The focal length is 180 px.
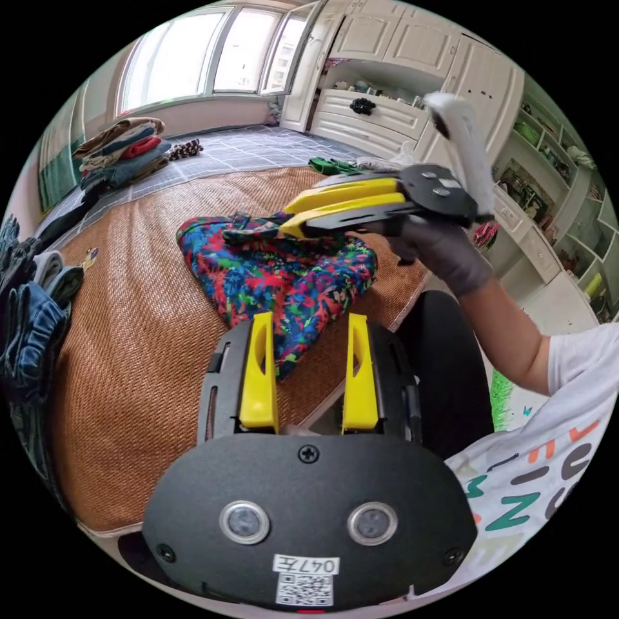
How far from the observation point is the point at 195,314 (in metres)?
0.276

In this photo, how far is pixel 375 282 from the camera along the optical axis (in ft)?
1.413

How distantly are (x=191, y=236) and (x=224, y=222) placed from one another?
88mm

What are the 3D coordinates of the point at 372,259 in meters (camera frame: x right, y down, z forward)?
(0.130, -0.118, 0.364)

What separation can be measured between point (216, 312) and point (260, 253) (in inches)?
5.91

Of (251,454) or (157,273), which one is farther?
(157,273)

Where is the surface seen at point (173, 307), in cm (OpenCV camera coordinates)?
(-24.8, -1.3, 27.1)

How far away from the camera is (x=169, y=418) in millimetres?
181

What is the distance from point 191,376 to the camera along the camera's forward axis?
0.741ft

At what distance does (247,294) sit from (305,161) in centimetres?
130.7

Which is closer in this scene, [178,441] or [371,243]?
[178,441]

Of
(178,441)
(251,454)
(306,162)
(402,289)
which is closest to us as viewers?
(251,454)

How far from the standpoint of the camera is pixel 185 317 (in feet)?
0.878

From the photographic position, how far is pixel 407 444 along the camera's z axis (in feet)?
0.157

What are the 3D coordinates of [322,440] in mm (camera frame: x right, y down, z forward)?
(3, 40, 51)

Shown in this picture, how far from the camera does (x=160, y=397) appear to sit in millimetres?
191

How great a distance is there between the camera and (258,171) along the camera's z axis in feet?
2.462

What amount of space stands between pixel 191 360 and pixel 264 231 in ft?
0.911

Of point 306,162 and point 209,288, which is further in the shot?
point 306,162

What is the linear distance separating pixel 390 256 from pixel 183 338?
579 millimetres

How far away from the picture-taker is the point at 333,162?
0.977 meters

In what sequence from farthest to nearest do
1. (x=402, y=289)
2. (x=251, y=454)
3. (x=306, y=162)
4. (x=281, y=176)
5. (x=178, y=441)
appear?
1. (x=306, y=162)
2. (x=281, y=176)
3. (x=402, y=289)
4. (x=178, y=441)
5. (x=251, y=454)

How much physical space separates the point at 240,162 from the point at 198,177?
379 millimetres
